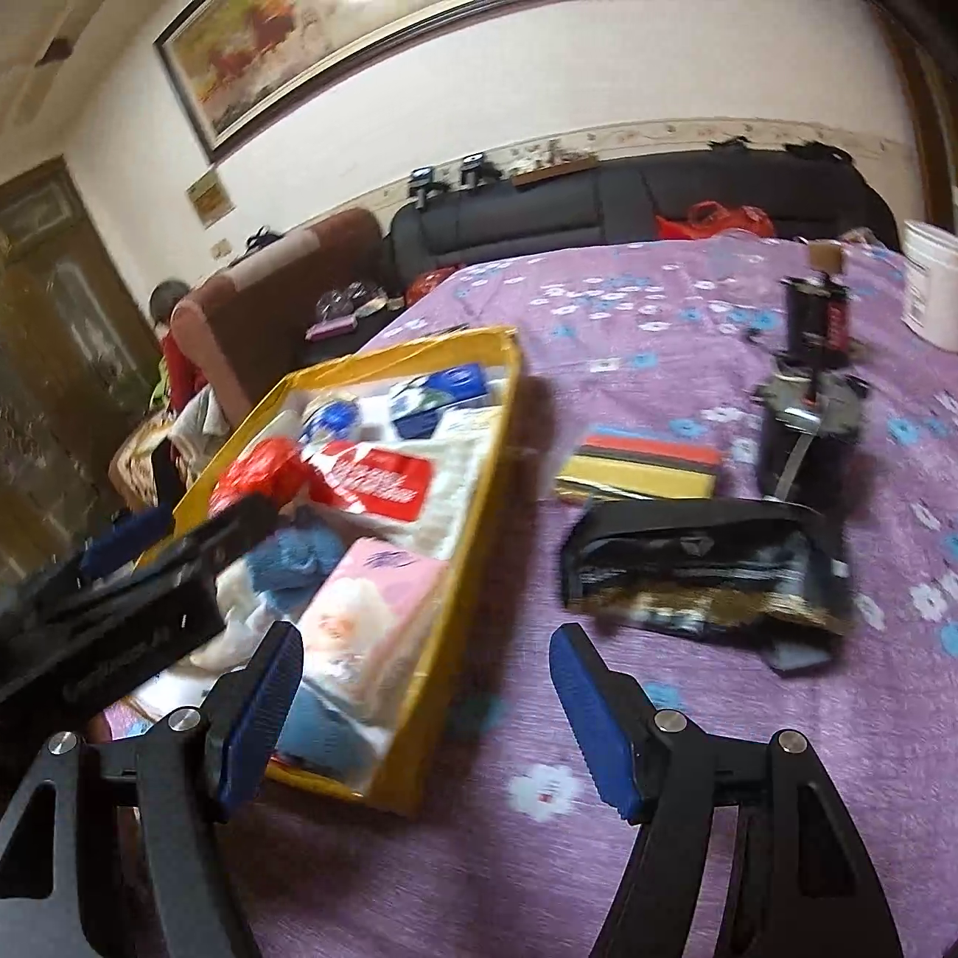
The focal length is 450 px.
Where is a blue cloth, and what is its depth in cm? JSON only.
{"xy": [289, 564], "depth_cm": 21.7}
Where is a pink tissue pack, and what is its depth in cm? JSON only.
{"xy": [367, 623], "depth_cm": 18.4}
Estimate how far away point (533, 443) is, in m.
0.28
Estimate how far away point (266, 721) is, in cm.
8.3
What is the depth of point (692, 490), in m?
0.18
